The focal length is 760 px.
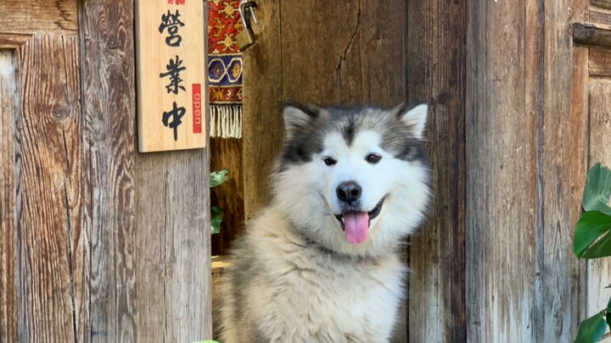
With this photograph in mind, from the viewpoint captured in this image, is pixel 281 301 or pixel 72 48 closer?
pixel 72 48

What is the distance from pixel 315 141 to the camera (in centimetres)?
335

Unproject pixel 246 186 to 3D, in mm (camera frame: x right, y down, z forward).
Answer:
(-391, 101, 5047)

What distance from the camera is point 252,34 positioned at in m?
4.73

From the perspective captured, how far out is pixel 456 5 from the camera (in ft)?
11.2

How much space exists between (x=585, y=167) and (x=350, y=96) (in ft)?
4.42

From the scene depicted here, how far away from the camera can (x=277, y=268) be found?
3.21m

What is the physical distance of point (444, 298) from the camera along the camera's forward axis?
11.7 feet

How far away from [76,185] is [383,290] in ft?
4.96

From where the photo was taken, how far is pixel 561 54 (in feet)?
12.5

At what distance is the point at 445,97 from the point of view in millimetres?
3500

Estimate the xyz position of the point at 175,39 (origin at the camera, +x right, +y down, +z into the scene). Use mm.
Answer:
(-430, -437, 2514)

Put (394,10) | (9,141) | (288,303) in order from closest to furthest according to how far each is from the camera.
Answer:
(9,141) → (288,303) → (394,10)

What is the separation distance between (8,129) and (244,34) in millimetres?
2658

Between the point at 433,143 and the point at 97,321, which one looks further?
the point at 433,143

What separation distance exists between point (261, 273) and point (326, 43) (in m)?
1.52

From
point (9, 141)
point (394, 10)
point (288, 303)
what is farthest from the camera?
point (394, 10)

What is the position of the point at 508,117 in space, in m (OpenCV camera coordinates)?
(0.95, -0.25, 3.56)

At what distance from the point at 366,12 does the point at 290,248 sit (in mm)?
1390

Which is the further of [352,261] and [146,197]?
[352,261]

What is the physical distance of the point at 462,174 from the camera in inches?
137

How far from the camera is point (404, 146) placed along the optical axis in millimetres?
3389

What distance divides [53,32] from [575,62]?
281 centimetres
